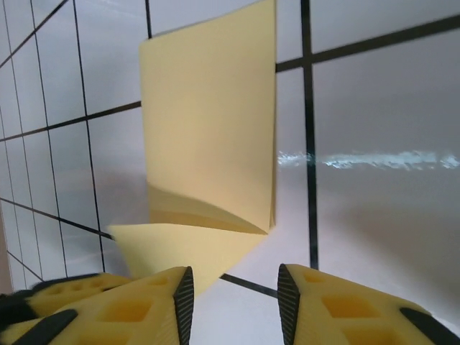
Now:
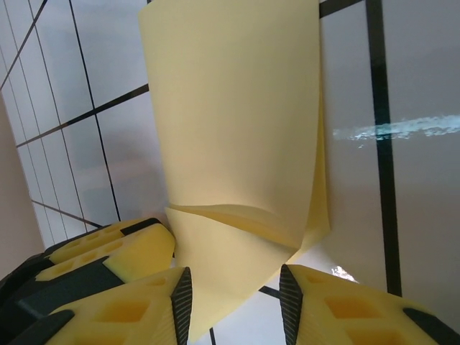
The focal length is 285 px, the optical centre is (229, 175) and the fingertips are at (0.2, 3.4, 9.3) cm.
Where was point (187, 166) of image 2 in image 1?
[168, 174]
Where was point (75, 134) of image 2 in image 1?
[62, 136]
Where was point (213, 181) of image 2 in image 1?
[190, 188]
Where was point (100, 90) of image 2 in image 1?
[95, 100]
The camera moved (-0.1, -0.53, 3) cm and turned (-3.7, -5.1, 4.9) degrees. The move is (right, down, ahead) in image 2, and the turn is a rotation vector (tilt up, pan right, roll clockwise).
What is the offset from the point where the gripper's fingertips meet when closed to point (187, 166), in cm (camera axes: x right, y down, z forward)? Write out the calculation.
Same point in image 1: (168, 174)
Lens distortion: small
Corrected for the turn = (168, 174) rotated by (3.7, 5.1, -4.9) degrees = (193, 160)
Shift in x = 193 - 187 = 6 px, too small to triangulate
Depth ≈ 14.4 cm
Right of the camera = (x - centre x) × depth / focal length = (187 - 229) × 14.4 / 285 = -2.1 cm
Down from the camera = (y - centre y) × depth / focal length = (166 - 175) × 14.4 / 285 = -0.5 cm
Offset = (right, down, depth) - fingertips = (-2.1, -0.5, 14.4) - (0.2, 3.4, 9.3) = (-2.3, -3.9, 5.1) cm
Between the fingers? no
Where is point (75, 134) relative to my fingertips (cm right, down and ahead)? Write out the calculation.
Same point in image 1: (62, 136)
Lens distortion: small
Corrected for the turn = (62, 136) rotated by (3.7, 5.1, -4.9) degrees = (90, 132)
Shift in x = 90 - 75 = 15 px
Pixels from centre = 90 - 229 = -139 px
Depth = (focal length × move right - pixels from centre × move ahead) / shift = (285 × (-0.1) - (-139) × 3) / 15 = (-28.5 - (-417)) / 15 = 388.5 / 15 = 25.9 cm
Right of the camera ≈ -14.2 cm
Down from the camera ≈ -3.8 cm
Offset = (right, down, depth) - fingertips = (-14.2, -3.8, 25.9) - (0.2, 3.4, 9.3) = (-14.4, -7.2, 16.6) cm
Between the fingers? no
